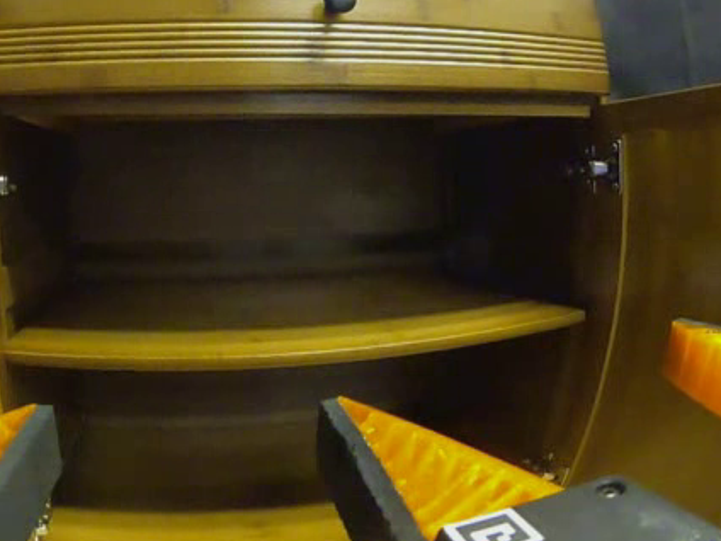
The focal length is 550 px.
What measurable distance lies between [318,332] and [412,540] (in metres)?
0.406

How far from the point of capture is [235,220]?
77.6cm

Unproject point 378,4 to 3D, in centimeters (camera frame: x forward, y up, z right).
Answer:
(40.0, 24.2, 2.7)

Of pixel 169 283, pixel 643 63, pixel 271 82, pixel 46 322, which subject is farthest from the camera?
pixel 643 63

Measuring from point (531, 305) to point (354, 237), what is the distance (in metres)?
0.352

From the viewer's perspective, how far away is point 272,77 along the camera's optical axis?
38.2cm

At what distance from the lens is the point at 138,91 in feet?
1.158

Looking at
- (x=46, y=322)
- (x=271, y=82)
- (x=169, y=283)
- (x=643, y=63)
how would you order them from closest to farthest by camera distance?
(x=271, y=82) → (x=46, y=322) → (x=169, y=283) → (x=643, y=63)

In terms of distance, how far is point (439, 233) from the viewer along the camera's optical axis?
2.944 feet

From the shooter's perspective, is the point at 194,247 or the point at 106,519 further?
the point at 194,247

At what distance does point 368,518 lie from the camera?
116 mm

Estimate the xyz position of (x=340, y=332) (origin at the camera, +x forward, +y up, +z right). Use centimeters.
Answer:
(50.4, -6.5, -1.6)

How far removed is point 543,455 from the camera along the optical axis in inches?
23.91

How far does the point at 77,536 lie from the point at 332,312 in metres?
0.412

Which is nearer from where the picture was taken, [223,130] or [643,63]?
[223,130]

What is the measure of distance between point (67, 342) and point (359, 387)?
0.585 meters

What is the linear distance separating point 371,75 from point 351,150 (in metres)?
0.424

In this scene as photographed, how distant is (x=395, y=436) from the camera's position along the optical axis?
145 mm

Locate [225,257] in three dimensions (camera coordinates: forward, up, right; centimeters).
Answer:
(78.0, 2.0, -19.6)

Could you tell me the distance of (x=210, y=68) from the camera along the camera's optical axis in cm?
36.6

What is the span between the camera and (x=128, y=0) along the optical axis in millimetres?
335

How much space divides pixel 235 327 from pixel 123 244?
32.3 centimetres

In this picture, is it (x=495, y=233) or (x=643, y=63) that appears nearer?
(x=495, y=233)
